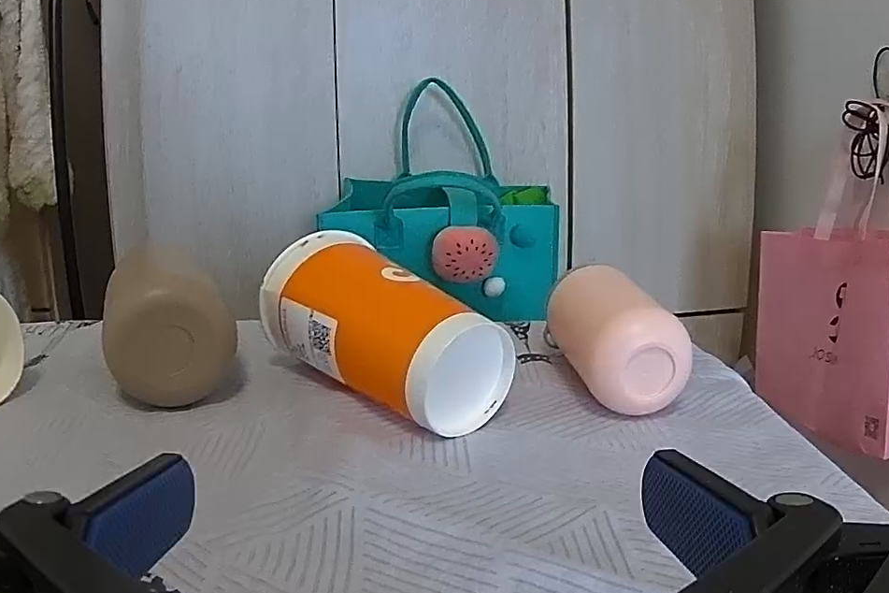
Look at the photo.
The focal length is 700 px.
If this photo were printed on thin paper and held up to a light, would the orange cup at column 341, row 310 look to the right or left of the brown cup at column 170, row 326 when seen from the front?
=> right
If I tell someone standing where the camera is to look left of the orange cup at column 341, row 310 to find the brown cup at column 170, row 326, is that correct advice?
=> yes
